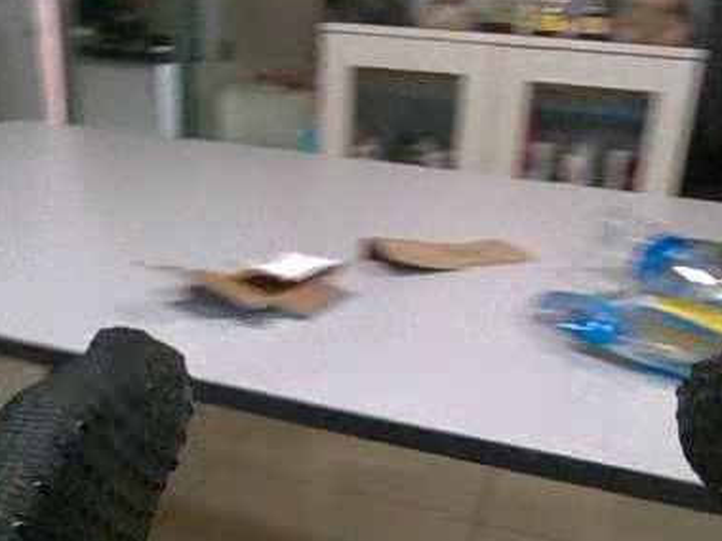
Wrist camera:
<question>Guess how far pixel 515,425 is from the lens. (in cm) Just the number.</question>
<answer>36.7</answer>
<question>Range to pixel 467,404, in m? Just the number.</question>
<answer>0.386</answer>
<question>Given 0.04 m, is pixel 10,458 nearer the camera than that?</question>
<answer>No.</answer>
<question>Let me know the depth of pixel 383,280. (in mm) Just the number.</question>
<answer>564</answer>
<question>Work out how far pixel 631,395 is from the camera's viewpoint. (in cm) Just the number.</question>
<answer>39.7</answer>
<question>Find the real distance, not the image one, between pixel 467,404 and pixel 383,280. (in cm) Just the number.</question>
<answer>19.1</answer>
